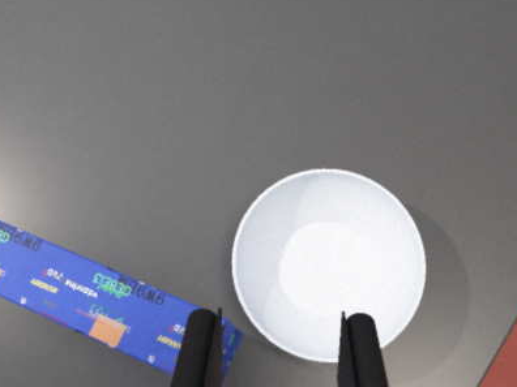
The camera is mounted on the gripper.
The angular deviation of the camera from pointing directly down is 17 deg.
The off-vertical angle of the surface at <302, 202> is 46 deg.
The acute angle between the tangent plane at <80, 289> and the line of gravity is 90 deg.
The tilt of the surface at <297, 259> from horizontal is 0 deg.
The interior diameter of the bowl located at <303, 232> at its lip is 108 mm.
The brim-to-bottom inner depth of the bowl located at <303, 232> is 27 mm.
